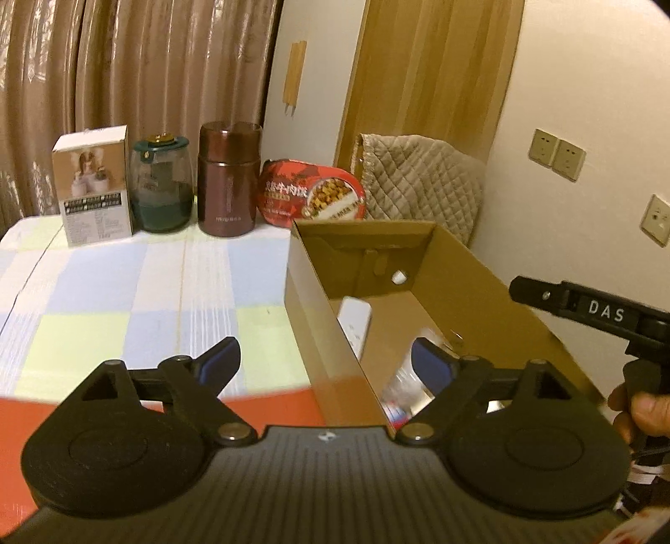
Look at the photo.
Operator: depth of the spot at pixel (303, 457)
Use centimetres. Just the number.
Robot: 5
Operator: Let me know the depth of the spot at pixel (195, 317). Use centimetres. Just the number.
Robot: 38
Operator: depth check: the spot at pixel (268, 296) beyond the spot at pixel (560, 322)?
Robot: Nope.
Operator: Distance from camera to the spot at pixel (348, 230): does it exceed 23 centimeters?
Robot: Yep.
